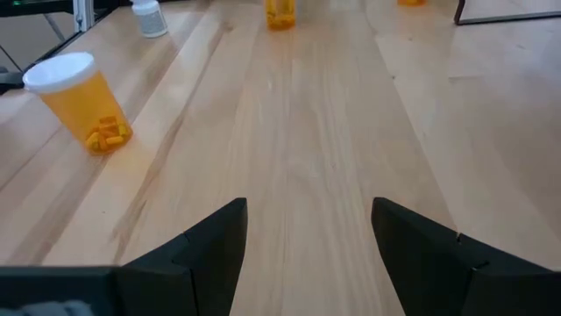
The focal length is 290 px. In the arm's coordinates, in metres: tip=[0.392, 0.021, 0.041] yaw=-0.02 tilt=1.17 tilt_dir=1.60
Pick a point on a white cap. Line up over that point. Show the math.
White cap: pixel (65, 70)
Spot straight below the gripper: (314, 271)
Gap right in the image ≈ -0.154 m
Gap up in the image ≈ 0.110 m
Image right, in the arm's axes = (cos(yaw), sin(yaw)) = (cos(-0.02), sin(-0.02)) = (1.000, -0.020)
Image up, in the arm's axes = (-sin(yaw), cos(yaw)) = (0.020, 1.000)
Move = gap right * image right + gap up * image up = -0.154 * (1.000, -0.020) + 0.110 * (0.020, 1.000) = (-0.152, 0.113) m
Target = tip + move = (0.392, 0.021) + (-0.152, 0.113) = (0.240, 0.134) m
Distance to move = sqrt((-0.152)^2 + 0.113^2) = 0.189 m
Lined up before moving (within 0.02 m)? 0.189 >= 0.02, so no
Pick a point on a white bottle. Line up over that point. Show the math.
White bottle: pixel (152, 30)
Spot straight below the gripper: (314, 271)
Gap right in the image ≈ -0.192 m
Gap up in the image ≈ 0.330 m
Image right, in the arm's axes = (cos(yaw), sin(yaw)) = (cos(-0.02), sin(-0.02)) = (1.000, -0.020)
Image up, in the arm's axes = (-sin(yaw), cos(yaw)) = (0.020, 1.000)
Move = gap right * image right + gap up * image up = -0.192 * (1.000, -0.020) + 0.330 * (0.020, 1.000) = (-0.185, 0.334) m
Target = tip + move = (0.392, 0.021) + (-0.185, 0.334) = (0.207, 0.355) m
Distance to move = sqrt((-0.185)^2 + 0.334^2) = 0.382 m
Lined up before moving (within 0.02 m)? 0.382 >= 0.02, so no
